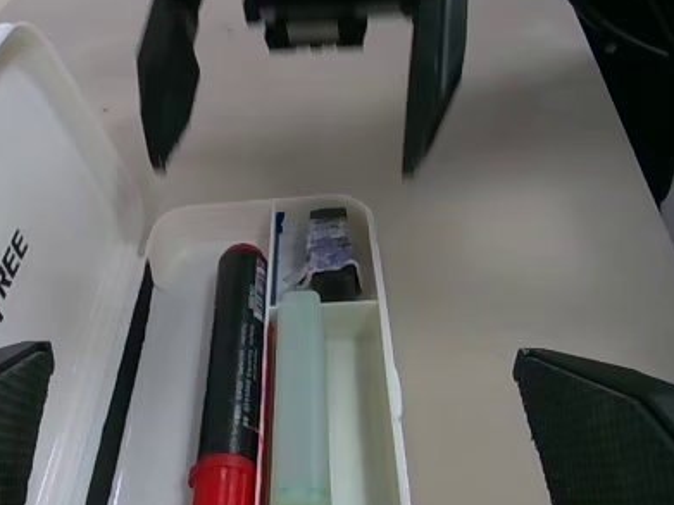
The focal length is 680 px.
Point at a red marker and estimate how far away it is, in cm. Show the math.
Location: (224, 473)
Edge pixels: (203, 414), (260, 419)
Size in the image = √((260 - 203)² + (419 - 414)²) = 57 px
Real size ≈ 1.7 cm
Depth = focal length · real size / size in the image = 680 · 1.7 / 57 = 20.3 cm
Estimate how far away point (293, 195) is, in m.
0.291
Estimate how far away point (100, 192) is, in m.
0.251
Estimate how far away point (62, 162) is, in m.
0.231
